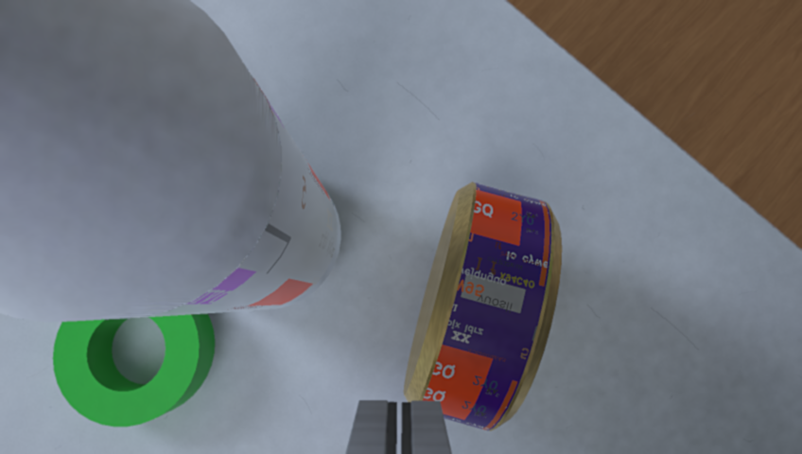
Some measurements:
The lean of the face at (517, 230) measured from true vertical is 58°.
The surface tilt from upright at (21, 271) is 26°.
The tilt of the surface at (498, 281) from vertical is 79°.
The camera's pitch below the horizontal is 82°.
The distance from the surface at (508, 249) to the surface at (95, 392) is 175 mm.
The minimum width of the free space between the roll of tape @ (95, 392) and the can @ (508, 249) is 85 mm.
